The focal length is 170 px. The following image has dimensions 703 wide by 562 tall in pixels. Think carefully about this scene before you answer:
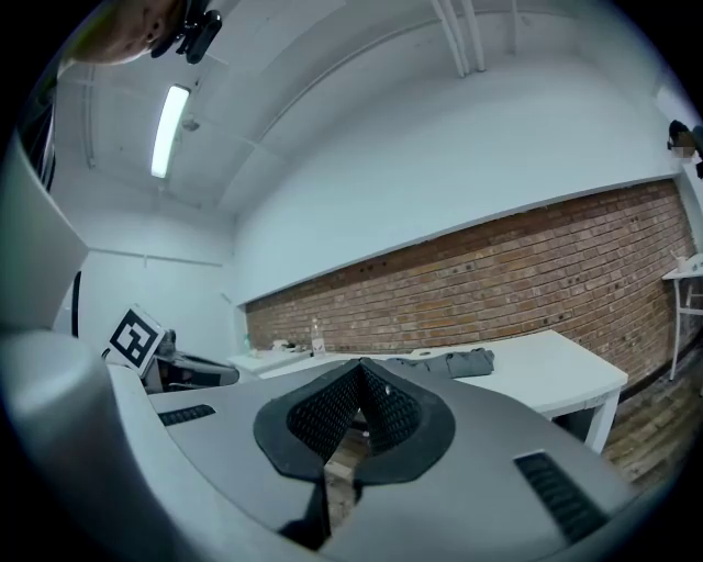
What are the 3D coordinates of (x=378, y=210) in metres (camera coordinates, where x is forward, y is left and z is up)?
(1.083, -0.122, 0.483)

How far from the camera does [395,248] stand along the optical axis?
1.046m

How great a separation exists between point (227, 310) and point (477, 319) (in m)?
3.230

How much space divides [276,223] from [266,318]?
1.268 m

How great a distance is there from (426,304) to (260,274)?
192.8cm

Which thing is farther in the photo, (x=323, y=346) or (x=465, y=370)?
(x=323, y=346)

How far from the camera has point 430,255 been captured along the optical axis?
102.2 cm

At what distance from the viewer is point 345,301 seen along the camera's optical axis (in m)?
1.355

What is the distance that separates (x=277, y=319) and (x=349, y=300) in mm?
1145

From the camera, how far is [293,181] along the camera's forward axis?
1675 millimetres

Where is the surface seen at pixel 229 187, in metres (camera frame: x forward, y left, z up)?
(2.018, 2.092, 1.486)

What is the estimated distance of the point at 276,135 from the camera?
57.43 inches

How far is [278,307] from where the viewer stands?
6.199ft

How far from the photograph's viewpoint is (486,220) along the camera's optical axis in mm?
767

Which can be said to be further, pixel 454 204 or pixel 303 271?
pixel 303 271

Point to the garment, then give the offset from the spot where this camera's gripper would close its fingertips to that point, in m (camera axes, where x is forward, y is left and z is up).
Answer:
[453, 361], offset (0.423, -0.347, -0.247)

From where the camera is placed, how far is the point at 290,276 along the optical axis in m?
1.559

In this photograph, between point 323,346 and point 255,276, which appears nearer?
point 323,346
